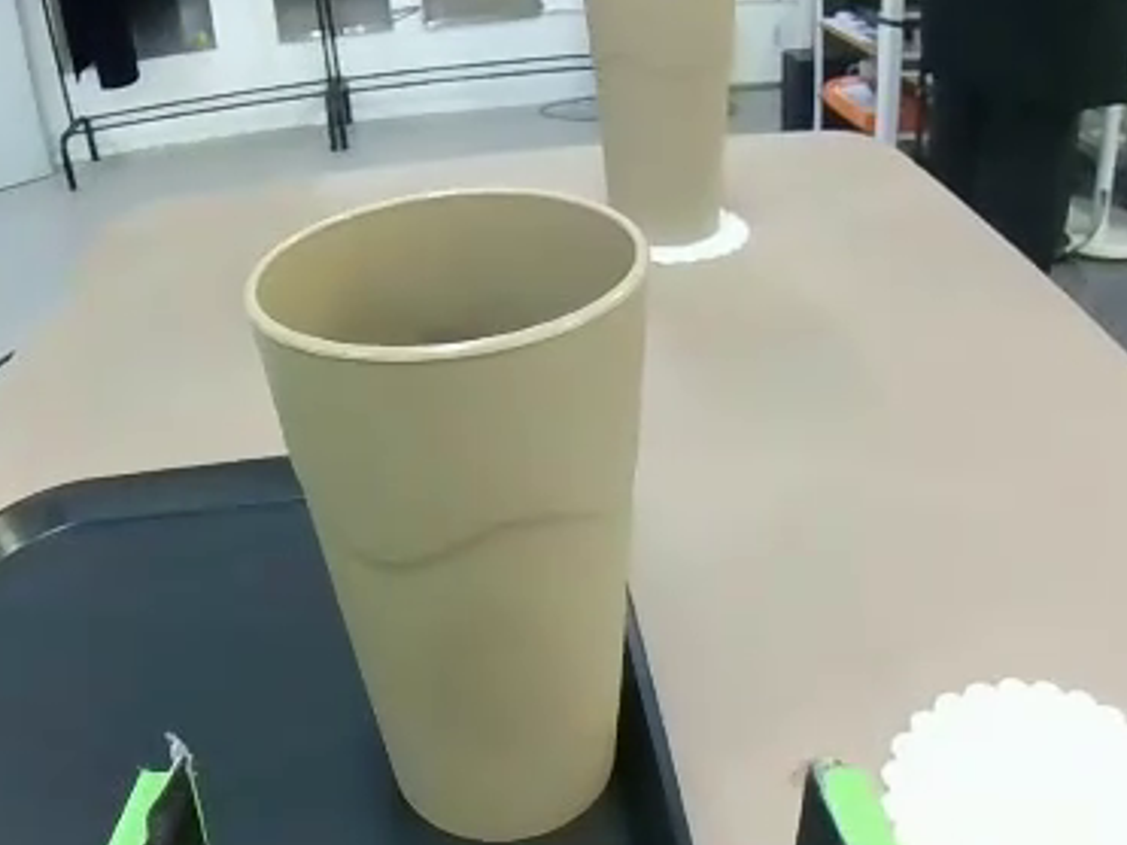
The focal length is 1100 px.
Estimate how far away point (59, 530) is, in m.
0.428
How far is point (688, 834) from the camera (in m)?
0.272
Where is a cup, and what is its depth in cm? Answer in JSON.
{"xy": [448, 457], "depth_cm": 20.7}
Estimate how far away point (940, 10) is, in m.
1.830
